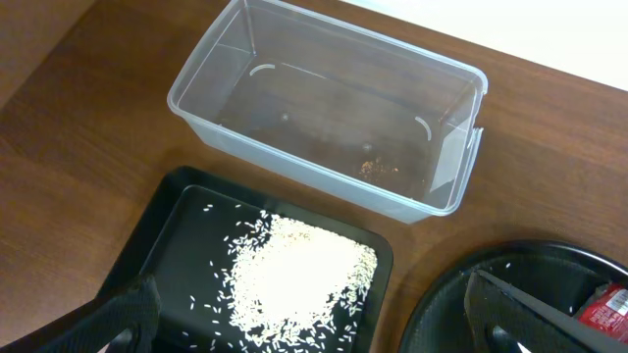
Suppose the red wrapper at column 602, row 317 gets bumped rightward in the photo. Does that move it toward the centre? No
Would someone who claims the black tray at column 175, row 243 lies left of the image centre be mistaken? No
